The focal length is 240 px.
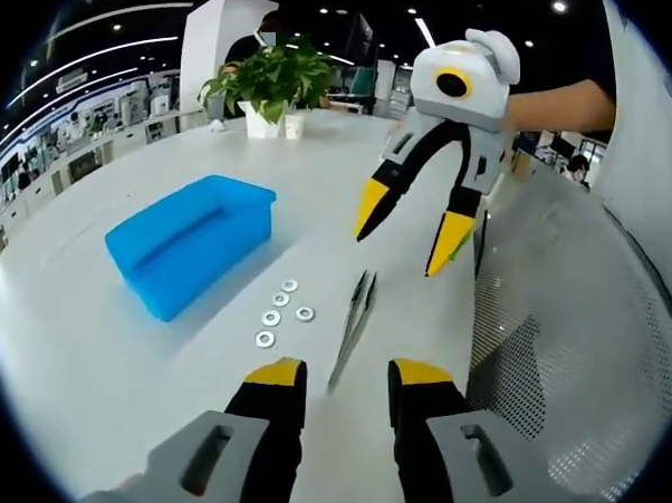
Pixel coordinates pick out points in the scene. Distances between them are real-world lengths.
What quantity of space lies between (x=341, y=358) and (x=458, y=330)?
106 millimetres

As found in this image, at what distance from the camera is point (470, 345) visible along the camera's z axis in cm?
16.5

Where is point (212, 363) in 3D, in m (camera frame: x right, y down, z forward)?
(-0.089, 0.079, 0.138)

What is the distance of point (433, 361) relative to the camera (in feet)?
0.508

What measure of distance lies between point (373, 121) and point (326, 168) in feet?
3.449

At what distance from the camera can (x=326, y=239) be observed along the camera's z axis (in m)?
0.266

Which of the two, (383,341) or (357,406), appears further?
(383,341)

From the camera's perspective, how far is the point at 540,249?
7.58 inches

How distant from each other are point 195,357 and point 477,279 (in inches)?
11.86

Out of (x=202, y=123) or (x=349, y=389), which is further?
(x=202, y=123)

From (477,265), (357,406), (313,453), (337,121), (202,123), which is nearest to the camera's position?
(313,453)

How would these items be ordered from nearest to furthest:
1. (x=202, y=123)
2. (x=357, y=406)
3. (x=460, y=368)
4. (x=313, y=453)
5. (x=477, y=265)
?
(x=313, y=453) → (x=357, y=406) → (x=460, y=368) → (x=477, y=265) → (x=202, y=123)

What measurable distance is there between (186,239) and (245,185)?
0.095 meters

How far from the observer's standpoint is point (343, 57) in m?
3.858

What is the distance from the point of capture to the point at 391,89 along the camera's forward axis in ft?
14.823

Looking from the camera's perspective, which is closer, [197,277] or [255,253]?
[197,277]

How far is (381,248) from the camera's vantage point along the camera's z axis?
262 millimetres

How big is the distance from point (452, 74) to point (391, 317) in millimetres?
193

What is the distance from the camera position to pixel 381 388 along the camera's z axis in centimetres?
13.8

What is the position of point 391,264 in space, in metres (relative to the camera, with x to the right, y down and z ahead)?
(0.058, 0.014, 0.241)

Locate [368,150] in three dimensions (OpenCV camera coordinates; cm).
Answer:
(9.2, -29.1, 62.4)

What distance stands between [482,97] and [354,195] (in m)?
0.262

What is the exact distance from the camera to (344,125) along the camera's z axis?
953 mm
